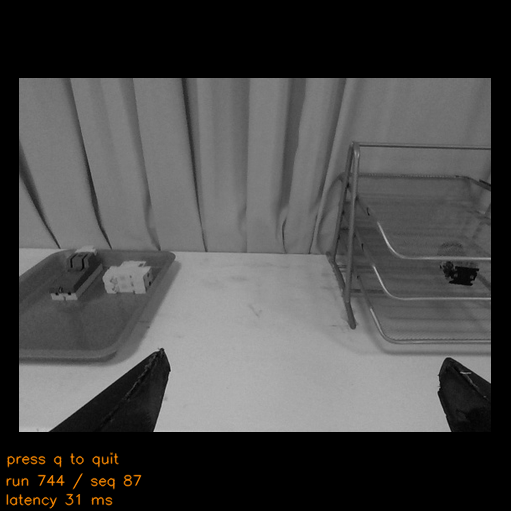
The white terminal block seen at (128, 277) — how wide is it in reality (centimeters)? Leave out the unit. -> 8.4
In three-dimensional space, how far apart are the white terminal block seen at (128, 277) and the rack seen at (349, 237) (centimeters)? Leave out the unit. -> 38.6
